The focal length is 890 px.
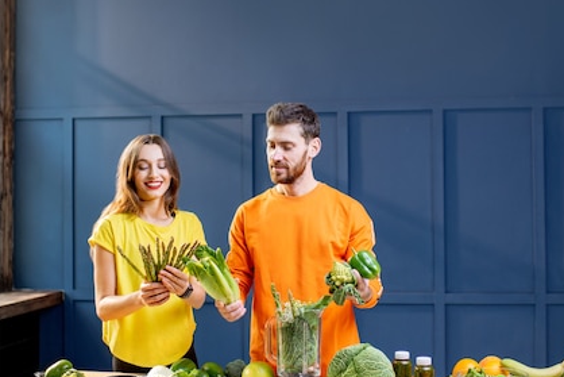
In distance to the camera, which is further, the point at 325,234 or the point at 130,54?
the point at 130,54

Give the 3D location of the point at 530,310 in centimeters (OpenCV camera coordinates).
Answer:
(137, 67, 494)

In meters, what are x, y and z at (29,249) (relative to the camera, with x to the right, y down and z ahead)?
(-1.51, 0.36, 5.33)

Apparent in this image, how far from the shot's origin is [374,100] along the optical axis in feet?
16.5

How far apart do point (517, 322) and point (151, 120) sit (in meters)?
2.36

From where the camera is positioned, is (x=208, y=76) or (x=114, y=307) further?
(x=208, y=76)

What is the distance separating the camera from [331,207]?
129 inches

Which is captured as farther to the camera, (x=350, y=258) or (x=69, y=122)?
(x=69, y=122)

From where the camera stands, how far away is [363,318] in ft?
16.6

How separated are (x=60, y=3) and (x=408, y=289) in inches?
104

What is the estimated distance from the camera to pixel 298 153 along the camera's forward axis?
314 cm

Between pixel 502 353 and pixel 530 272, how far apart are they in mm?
478

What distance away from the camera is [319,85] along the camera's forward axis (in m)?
5.08

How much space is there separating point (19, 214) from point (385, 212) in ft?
7.14

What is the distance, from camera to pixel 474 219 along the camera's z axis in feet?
16.3

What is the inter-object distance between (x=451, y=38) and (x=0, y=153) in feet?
8.82

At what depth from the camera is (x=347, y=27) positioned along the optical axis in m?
5.06

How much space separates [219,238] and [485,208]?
1.52m

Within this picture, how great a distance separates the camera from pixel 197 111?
5149 mm

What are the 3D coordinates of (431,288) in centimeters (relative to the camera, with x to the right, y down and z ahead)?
(83, 56, 501)

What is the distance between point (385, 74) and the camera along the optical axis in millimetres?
5031
